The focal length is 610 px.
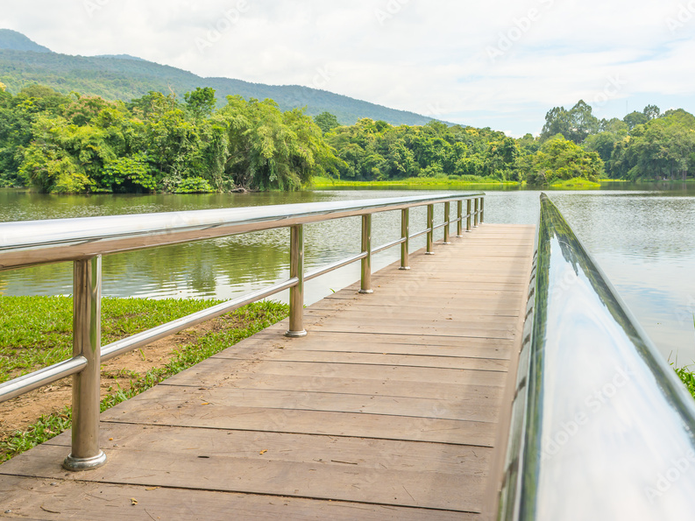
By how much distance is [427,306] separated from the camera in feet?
14.2

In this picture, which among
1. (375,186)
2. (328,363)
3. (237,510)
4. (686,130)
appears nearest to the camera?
(237,510)

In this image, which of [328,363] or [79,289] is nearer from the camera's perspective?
[79,289]

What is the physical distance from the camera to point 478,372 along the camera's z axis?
107 inches

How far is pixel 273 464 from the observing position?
5.68 feet

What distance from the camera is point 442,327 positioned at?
365 cm

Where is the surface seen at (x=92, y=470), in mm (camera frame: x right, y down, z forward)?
(-702, 579, 1674)

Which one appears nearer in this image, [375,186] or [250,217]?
[250,217]

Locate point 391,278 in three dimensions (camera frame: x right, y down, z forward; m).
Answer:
(0.40, 0.17, 5.56)

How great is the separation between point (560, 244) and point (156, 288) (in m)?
7.96

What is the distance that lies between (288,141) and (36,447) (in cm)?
4012

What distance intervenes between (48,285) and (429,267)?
5.79 meters

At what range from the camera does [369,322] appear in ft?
12.3

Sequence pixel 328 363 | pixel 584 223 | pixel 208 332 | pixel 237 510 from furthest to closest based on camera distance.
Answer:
1. pixel 584 223
2. pixel 208 332
3. pixel 328 363
4. pixel 237 510

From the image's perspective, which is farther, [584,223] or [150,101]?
[150,101]

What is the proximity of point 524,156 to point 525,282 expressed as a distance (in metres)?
70.9

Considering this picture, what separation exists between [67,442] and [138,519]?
58 cm

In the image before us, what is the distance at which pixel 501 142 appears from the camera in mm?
70821

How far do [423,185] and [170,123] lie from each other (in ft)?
104

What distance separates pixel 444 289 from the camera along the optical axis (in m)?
5.10

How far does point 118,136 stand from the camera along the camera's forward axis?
127ft

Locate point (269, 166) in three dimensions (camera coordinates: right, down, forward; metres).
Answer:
(-4.99, -5.99, 39.09)

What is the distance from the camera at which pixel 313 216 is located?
10.2 ft
